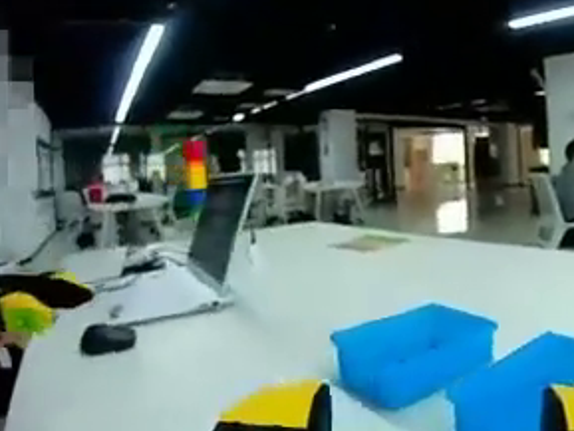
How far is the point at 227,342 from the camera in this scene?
2.049ft

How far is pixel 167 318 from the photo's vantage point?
0.749 m

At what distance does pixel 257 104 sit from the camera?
5581 millimetres

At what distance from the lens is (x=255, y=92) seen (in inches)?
217.87

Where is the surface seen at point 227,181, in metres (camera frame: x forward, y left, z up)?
(0.964, 0.140, 0.074)

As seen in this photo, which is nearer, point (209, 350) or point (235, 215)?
point (209, 350)

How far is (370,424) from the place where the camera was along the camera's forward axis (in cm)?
37.0

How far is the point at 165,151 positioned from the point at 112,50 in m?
1.698

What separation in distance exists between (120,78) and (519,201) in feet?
18.258

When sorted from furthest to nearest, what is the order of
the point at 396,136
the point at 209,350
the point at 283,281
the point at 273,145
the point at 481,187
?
1. the point at 273,145
2. the point at 396,136
3. the point at 481,187
4. the point at 283,281
5. the point at 209,350

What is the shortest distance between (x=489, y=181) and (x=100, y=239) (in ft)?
16.676

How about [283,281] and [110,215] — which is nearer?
[283,281]

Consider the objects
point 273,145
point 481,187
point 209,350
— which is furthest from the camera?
point 273,145

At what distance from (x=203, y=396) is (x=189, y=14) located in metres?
4.175

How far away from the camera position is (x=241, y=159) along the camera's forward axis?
5670 millimetres

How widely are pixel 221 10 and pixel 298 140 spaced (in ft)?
6.769

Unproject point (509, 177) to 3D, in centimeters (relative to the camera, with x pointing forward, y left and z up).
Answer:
(413.3, -242.0, 41.2)

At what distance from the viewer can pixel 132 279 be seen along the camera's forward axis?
100.3 cm

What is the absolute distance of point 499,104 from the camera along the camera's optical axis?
4146mm

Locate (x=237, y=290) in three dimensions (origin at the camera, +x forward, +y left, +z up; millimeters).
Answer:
(917, 115, -163)

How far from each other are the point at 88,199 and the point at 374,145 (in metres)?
4.062

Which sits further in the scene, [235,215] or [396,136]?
[396,136]

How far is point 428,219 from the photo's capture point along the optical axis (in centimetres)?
427.0
